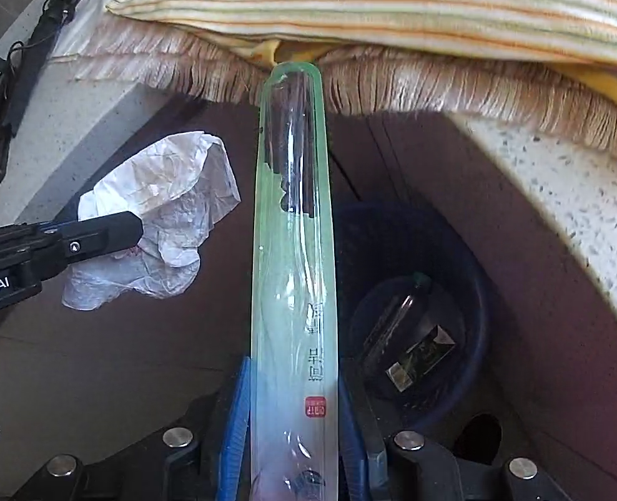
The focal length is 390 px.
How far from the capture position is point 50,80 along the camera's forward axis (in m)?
0.29

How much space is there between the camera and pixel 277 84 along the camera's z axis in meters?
0.14

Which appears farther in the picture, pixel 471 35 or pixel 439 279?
pixel 439 279

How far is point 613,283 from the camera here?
0.08m

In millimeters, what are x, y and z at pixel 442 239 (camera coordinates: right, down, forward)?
(120, -10, 331)

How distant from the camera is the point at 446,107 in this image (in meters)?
0.12

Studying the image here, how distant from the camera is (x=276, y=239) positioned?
0.371ft

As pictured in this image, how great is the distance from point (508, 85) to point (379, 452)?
0.390 feet

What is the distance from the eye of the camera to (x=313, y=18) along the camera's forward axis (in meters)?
0.15

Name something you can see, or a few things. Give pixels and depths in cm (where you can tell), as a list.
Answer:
- basket [464, 269]: 30.8 cm
- long clear toothbrush package [293, 269]

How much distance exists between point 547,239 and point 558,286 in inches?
1.01

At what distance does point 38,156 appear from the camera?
24.2cm

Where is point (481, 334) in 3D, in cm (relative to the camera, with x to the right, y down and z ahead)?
(14.0, 6.6, 28.3)

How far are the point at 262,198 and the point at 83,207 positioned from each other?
0.11 metres

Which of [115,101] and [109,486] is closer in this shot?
[109,486]

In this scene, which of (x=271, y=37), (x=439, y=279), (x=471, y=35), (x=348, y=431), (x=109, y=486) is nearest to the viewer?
(x=109, y=486)

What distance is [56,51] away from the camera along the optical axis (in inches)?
12.37

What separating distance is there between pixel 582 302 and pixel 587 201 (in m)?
0.03
